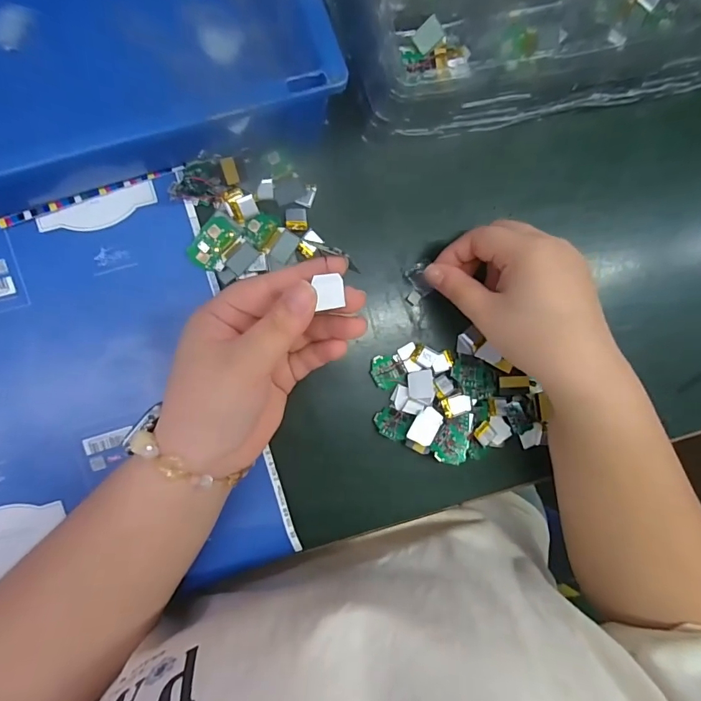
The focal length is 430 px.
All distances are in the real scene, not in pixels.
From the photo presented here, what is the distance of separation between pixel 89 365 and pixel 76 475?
0.242ft

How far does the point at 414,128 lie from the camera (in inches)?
11.57

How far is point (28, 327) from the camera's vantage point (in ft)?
0.92

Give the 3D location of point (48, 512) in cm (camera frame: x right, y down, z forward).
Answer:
(-20.3, 10.9, 29.1)

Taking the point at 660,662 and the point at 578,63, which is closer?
the point at 660,662

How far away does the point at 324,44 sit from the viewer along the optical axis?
0.808ft

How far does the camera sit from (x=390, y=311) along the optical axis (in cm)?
32.1

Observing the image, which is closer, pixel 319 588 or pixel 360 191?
pixel 319 588

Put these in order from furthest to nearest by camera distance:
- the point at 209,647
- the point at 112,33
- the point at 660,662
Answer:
the point at 112,33 > the point at 660,662 > the point at 209,647

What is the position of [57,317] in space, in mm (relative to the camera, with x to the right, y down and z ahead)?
(-192, -21, 284)

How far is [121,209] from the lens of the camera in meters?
0.29

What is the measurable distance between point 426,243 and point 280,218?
0.11m

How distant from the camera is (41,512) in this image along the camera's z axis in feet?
0.95

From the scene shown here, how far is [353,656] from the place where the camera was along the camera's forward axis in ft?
0.66

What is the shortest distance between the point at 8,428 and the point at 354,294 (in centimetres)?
24.4

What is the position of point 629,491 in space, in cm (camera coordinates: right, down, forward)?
(17.5, 8.8, 27.1)

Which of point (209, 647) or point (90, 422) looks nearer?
point (209, 647)

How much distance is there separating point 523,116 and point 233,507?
0.34 m

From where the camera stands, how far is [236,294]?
0.23 metres

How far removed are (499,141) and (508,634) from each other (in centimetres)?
33.0

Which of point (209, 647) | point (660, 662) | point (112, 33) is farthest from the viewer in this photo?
point (112, 33)

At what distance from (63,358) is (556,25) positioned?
0.39 meters

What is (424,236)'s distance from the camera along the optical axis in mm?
323
